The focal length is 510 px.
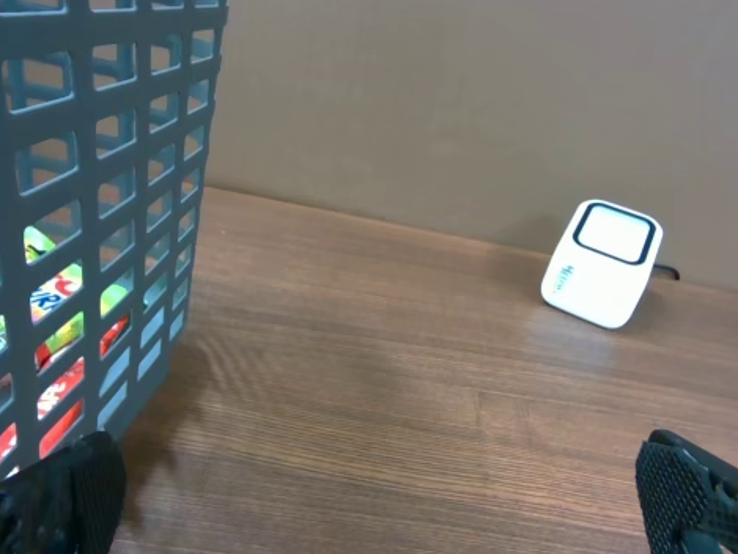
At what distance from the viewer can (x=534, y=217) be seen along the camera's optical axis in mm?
611

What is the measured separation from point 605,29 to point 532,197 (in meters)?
0.19

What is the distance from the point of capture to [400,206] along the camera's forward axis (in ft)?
2.06

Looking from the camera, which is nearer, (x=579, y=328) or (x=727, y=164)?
(x=579, y=328)

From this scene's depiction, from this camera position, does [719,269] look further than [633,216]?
Yes

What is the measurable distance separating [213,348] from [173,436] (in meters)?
0.09

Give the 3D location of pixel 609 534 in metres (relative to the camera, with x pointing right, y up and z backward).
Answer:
(0.142, -0.152, -0.293)

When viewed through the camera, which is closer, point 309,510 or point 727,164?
point 309,510

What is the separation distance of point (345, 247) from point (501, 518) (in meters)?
0.33

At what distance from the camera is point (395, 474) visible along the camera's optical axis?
308 millimetres

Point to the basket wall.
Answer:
[118, 151]

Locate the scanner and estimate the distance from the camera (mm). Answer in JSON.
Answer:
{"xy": [605, 265], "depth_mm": 484}

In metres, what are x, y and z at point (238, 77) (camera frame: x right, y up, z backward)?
(-0.144, 0.221, -0.571)

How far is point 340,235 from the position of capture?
578mm

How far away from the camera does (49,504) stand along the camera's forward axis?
0.08 m

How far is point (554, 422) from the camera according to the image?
0.37 meters

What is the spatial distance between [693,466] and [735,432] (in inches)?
15.97

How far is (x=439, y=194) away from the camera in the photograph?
613 millimetres

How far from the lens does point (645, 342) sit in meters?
0.48
